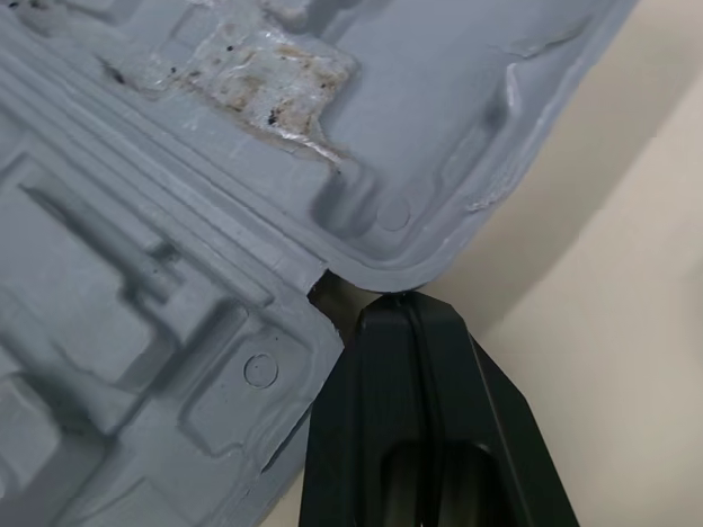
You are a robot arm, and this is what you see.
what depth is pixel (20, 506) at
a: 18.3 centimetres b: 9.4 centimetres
b

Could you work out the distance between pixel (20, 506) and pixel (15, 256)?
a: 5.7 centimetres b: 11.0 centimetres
a

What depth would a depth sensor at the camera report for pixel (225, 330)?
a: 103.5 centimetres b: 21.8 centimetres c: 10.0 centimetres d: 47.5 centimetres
c

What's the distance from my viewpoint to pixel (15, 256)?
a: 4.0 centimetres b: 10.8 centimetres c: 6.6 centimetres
b

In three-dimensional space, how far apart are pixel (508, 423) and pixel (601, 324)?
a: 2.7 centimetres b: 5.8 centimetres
b

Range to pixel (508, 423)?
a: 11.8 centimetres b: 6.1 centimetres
b

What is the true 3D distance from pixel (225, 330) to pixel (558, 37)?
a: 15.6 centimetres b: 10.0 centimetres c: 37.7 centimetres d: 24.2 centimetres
b

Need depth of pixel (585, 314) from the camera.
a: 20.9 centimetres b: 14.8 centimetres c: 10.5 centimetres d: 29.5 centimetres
c

